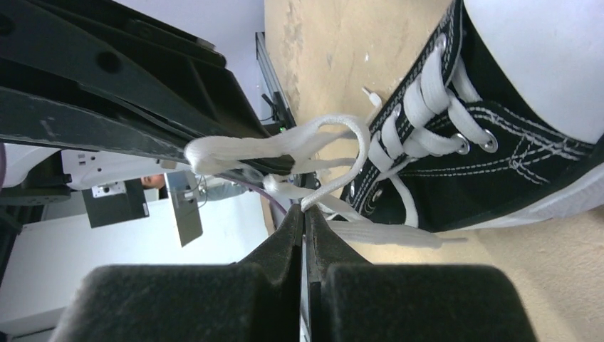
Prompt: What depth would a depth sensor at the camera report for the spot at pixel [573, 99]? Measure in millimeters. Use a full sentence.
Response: The distance from the camera to the spot at pixel [573, 99] is 82 mm.

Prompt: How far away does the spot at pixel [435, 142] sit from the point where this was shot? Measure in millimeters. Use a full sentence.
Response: Measured from the camera, the spot at pixel [435, 142] is 130 mm away.

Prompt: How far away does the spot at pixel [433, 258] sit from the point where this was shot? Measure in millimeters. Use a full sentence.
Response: The photo places the spot at pixel [433, 258] at a depth of 218 mm.

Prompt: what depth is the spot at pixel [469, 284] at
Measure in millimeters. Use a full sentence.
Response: From where the picture was taken, the spot at pixel [469, 284] is about 33 mm away.

